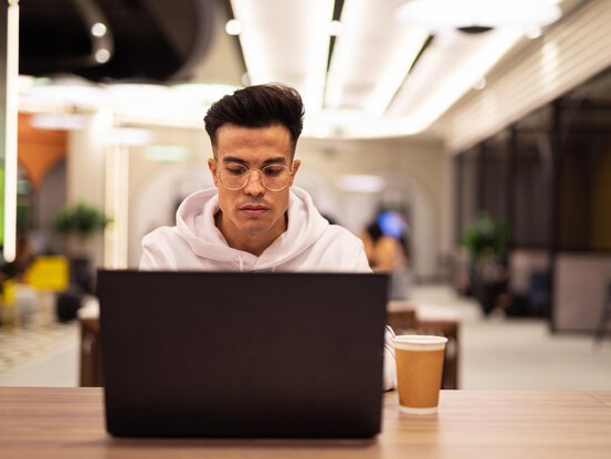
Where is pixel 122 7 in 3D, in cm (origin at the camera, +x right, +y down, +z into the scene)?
(-269, -326, 1237)

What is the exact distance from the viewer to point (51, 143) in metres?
22.8

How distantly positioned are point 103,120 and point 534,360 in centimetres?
1395

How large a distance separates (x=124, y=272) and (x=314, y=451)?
43cm

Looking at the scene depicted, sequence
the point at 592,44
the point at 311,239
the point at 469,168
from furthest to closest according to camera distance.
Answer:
the point at 469,168, the point at 592,44, the point at 311,239

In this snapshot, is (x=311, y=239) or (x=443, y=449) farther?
(x=311, y=239)

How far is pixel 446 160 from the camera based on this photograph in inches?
909

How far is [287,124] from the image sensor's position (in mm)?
2117

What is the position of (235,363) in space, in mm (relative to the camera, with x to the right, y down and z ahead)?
(-115, 220, 1386)

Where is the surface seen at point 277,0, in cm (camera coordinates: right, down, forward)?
(-34, -285, 1048)

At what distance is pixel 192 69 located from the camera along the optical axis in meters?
15.5

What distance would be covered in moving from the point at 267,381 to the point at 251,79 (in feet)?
47.8

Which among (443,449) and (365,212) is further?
(365,212)

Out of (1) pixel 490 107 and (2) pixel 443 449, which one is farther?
(1) pixel 490 107

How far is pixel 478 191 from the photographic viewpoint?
59.3ft

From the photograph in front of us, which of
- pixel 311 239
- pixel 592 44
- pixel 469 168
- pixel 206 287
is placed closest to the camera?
pixel 206 287

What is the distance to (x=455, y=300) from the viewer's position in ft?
59.0

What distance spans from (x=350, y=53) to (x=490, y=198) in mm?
7343

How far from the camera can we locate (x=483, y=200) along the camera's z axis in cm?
1792

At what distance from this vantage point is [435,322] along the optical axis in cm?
541

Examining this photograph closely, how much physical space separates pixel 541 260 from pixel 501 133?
3.40 meters

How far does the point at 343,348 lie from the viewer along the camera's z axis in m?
1.38

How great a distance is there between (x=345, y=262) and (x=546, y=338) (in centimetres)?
946
